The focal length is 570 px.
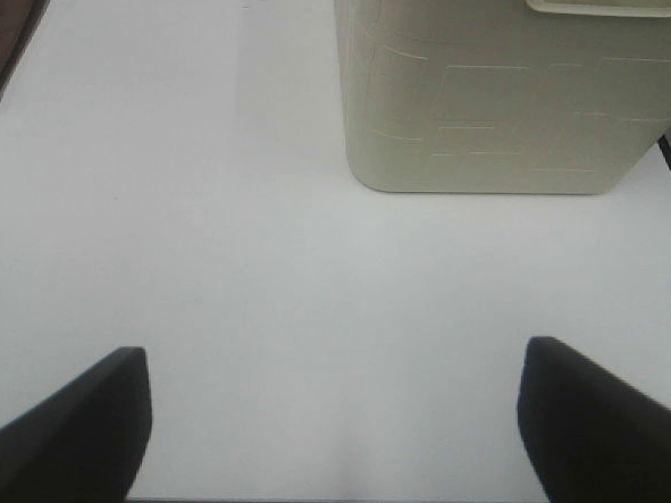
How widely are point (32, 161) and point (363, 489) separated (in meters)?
0.323

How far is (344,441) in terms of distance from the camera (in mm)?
327

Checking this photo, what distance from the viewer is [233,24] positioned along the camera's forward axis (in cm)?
51.5

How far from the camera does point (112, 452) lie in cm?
10.1

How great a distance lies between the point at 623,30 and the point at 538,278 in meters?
0.168

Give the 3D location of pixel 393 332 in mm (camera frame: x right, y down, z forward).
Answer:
(37, 52, 365)

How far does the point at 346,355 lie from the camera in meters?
0.355

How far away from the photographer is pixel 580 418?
9.7 cm

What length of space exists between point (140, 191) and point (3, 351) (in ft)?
0.444

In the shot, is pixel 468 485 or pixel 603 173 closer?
pixel 468 485

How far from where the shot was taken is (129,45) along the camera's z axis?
0.488 meters

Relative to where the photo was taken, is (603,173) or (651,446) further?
(603,173)

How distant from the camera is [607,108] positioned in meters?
0.346

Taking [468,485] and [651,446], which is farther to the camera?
[468,485]

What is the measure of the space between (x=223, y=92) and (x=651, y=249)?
35.0 centimetres

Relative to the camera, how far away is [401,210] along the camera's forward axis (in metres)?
0.418

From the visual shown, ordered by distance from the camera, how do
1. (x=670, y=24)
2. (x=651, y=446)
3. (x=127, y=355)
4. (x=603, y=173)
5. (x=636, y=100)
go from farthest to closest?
(x=603, y=173) > (x=636, y=100) > (x=670, y=24) > (x=127, y=355) > (x=651, y=446)

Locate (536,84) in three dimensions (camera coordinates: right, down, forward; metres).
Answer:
(0.115, -0.096, 0.325)

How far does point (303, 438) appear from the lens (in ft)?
1.070

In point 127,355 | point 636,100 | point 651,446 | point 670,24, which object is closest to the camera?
point 651,446

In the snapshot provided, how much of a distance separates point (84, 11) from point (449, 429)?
1.521 ft

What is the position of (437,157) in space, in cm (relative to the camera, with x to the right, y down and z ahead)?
(7.0, -6.4, 38.6)

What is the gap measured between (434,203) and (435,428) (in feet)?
0.542
